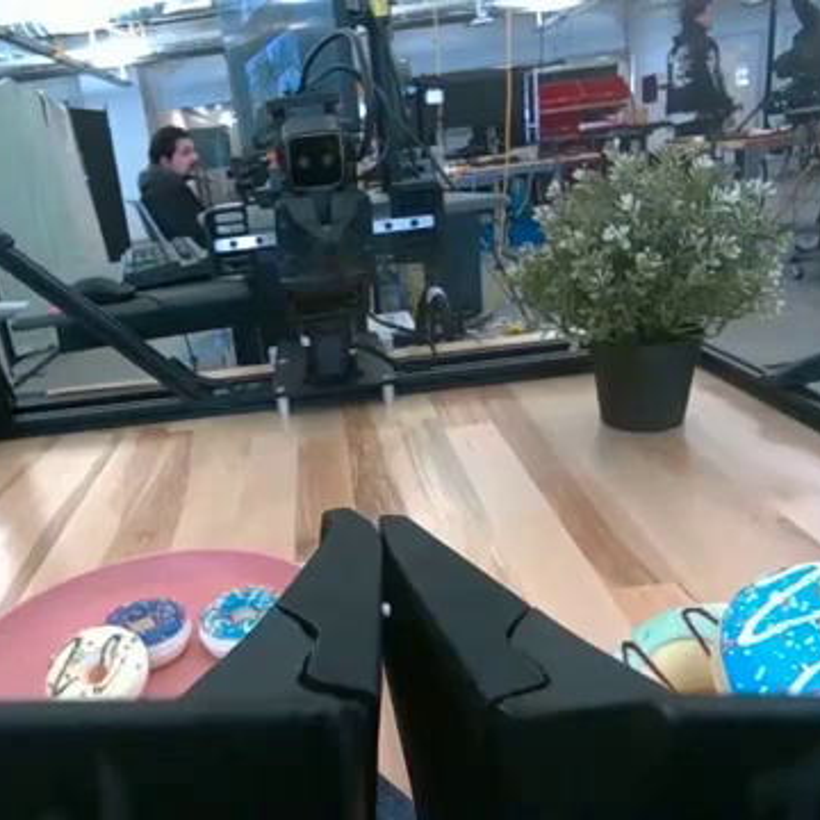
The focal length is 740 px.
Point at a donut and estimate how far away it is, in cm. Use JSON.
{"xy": [99, 663], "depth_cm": 35.0}
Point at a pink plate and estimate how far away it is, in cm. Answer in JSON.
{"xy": [1, 663], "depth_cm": 37.5}
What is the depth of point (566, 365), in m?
0.764
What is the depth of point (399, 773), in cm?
30.6
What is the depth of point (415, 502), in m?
0.536
